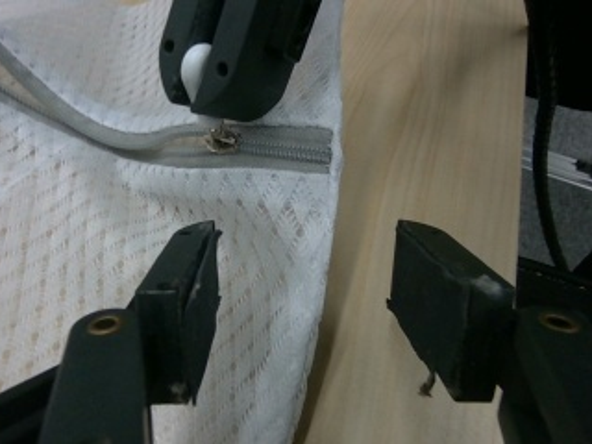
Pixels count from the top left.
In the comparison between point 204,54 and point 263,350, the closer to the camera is point 204,54.
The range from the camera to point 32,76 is 6 inches.
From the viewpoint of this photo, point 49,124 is 6 inches away.
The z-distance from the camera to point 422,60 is 8 inches.
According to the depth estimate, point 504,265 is 6 inches from the camera.
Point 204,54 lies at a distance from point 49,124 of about 4 inches.
